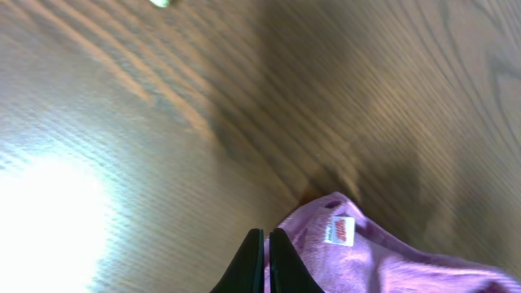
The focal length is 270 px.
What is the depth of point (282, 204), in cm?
22.2
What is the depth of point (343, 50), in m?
0.23
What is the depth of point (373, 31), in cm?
23.4
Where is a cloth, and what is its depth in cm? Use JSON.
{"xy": [380, 265], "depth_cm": 19.9}
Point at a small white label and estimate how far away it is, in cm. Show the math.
Position in the image: (340, 228)
Endpoints: (339, 244), (342, 216)
Span in pixels = √((342 − 339)² + (244 − 216)²) = 28 px
Actual span ≈ 1.9 cm
Distance = focal length × actual span / span in pixels = 270 × 1.9 / 28 = 18.3 cm
